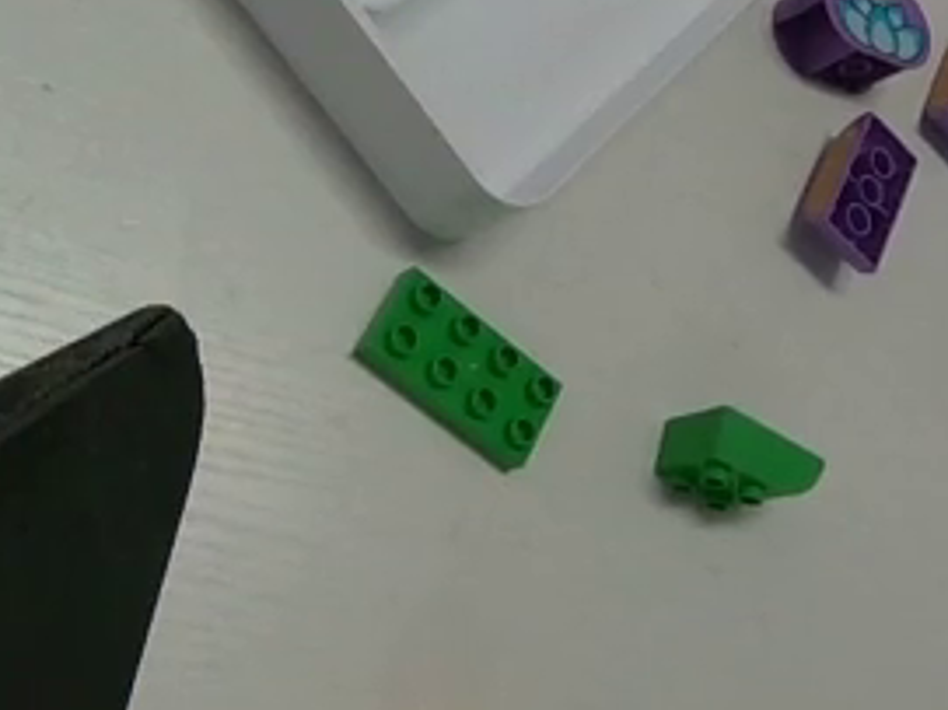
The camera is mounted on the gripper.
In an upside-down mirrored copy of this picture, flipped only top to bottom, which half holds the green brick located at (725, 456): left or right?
right
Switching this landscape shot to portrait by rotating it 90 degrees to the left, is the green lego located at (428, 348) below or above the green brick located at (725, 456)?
below
